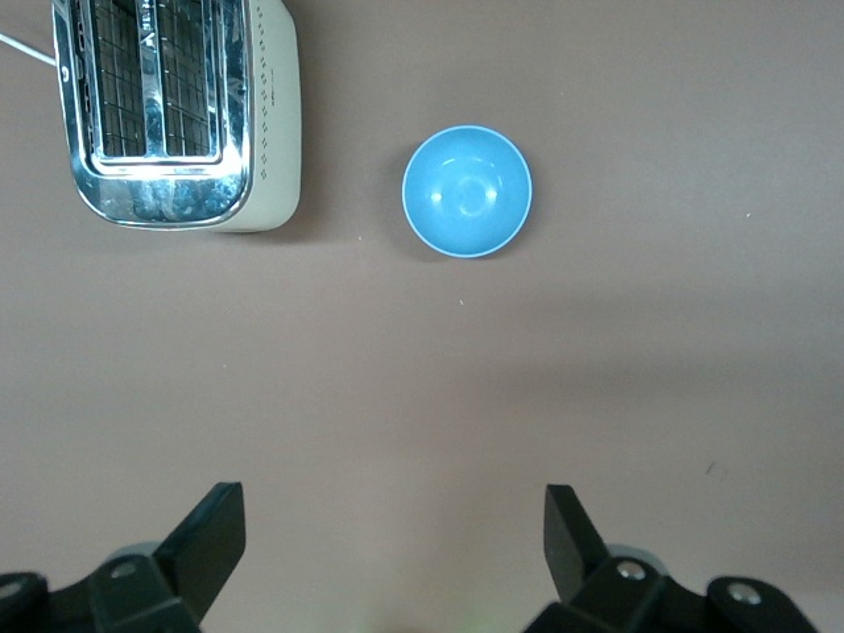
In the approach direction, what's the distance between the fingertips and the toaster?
Around 288 mm
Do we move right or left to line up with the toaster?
Left
